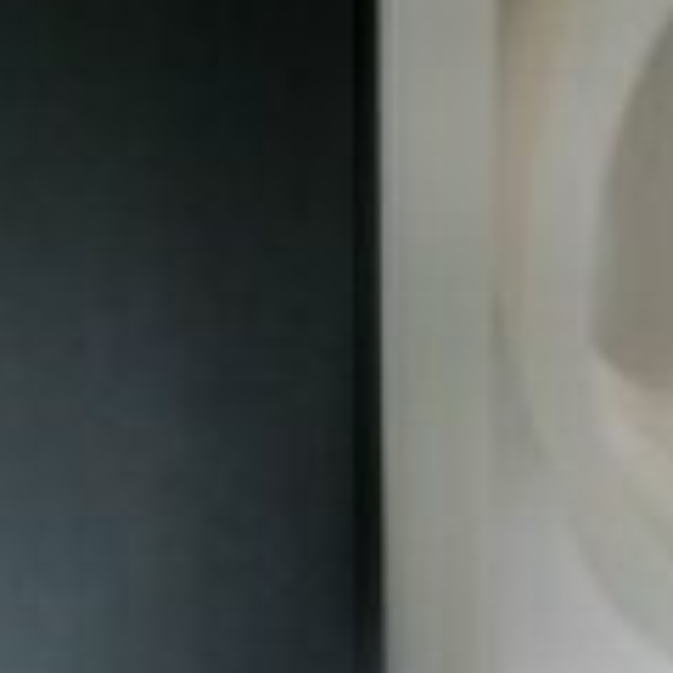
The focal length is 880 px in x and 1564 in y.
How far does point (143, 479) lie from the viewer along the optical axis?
0.10 metres

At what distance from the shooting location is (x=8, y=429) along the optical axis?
10.2 cm

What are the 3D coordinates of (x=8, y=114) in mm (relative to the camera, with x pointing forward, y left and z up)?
(96, 35, 13)

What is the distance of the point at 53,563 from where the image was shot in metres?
0.10

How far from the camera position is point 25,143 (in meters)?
0.10

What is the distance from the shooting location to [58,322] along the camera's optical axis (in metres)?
0.10

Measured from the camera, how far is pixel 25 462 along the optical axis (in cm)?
10.2

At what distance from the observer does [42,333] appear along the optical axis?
100 millimetres

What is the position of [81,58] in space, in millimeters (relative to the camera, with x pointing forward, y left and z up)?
(95, 27, 16)

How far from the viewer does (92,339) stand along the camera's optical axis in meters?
0.10

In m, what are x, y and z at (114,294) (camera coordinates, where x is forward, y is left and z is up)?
(0.099, 0.024, 0.003)

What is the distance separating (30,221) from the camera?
0.10 meters
